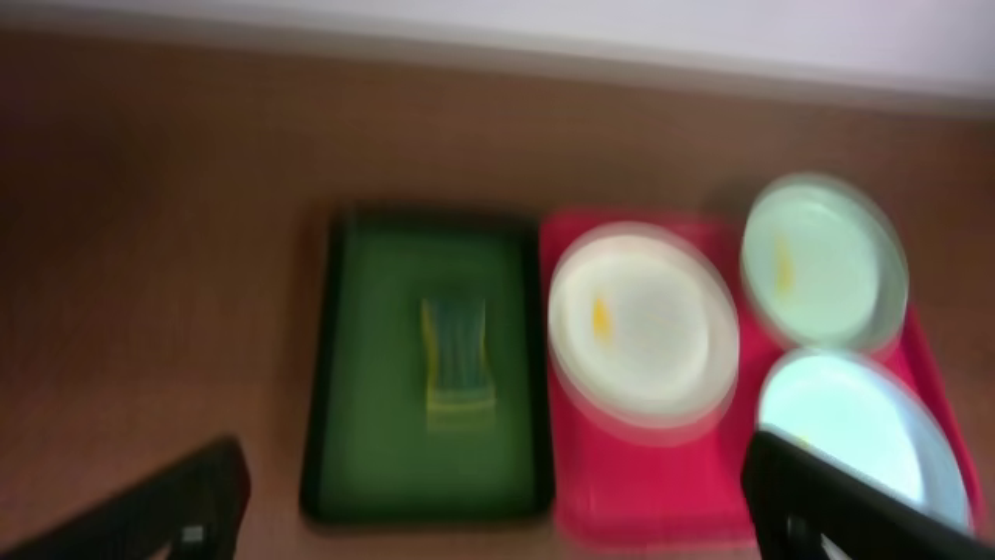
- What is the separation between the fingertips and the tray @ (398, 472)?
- 33.9 cm.
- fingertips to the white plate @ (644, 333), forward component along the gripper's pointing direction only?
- 34.6 cm.
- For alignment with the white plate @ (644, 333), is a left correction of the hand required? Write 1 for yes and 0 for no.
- 0
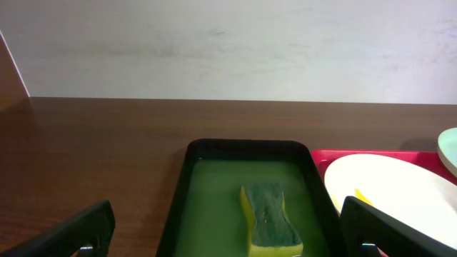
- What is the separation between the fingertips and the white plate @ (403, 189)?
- 35.7 cm.
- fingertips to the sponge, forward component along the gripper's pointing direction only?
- 9.5 cm.
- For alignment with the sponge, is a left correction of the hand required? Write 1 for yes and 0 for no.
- 0
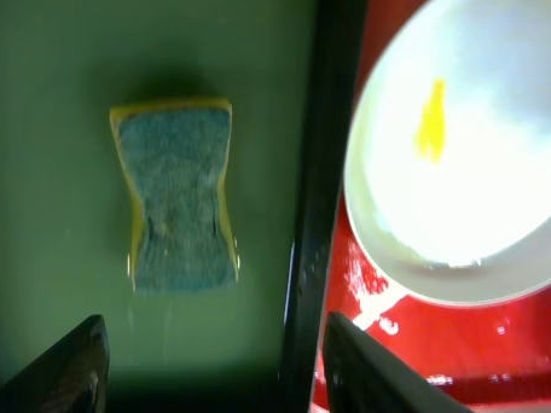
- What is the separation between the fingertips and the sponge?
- 10.6 cm.
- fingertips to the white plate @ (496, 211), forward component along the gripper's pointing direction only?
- 13.7 cm.
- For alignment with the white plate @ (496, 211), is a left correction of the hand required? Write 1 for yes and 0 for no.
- 0
